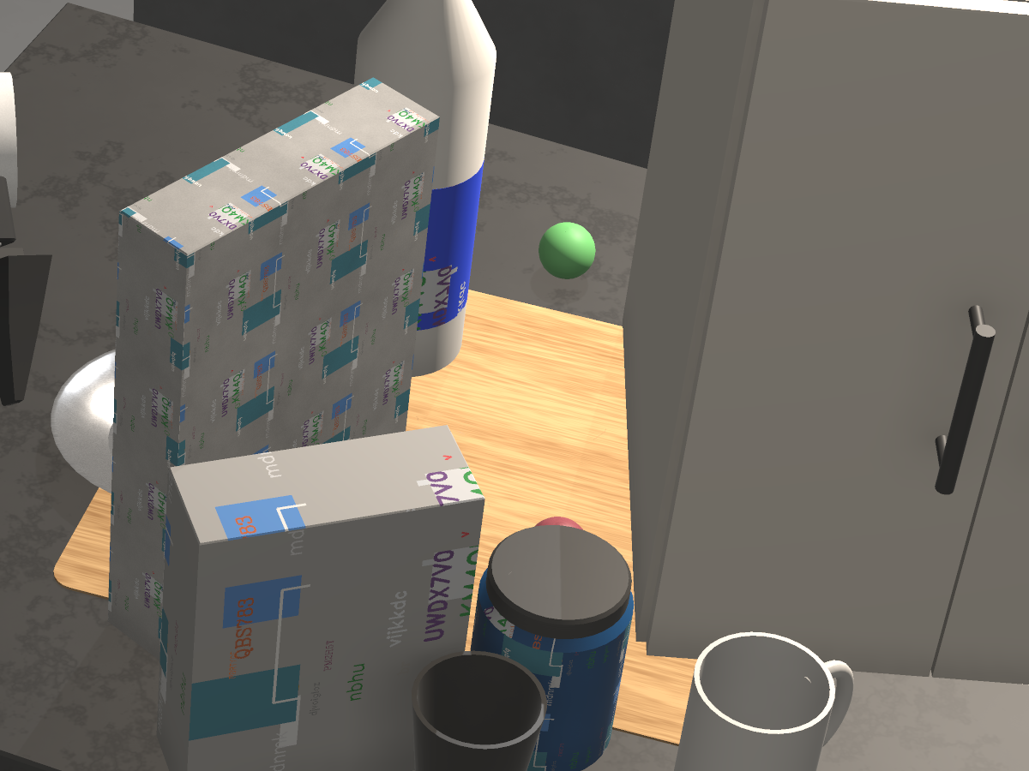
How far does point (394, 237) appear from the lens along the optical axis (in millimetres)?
1738

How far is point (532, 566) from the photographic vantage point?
1.694 meters

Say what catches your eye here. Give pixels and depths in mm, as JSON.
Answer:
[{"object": "jar", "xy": [561, 633], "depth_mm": 1668}]

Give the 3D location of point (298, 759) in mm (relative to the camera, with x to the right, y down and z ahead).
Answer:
(-121, 211, 1700)

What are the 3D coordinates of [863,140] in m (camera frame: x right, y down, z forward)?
(0.183, -0.129, 1.587)

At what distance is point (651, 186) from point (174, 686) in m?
0.503

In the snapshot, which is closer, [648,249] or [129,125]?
[648,249]

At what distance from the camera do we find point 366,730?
1704 mm

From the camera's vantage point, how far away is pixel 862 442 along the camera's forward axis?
172.0 cm

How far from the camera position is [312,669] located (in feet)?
5.434

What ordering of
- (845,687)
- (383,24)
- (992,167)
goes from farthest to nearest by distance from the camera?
(383,24) → (845,687) → (992,167)

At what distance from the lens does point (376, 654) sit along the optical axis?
1.666m

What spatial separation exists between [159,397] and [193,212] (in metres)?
0.112

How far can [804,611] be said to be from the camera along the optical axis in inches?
71.05

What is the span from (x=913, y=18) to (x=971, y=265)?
165 millimetres

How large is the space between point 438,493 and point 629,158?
848 mm

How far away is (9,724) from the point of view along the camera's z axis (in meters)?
1.736

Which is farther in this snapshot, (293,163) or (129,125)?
(129,125)
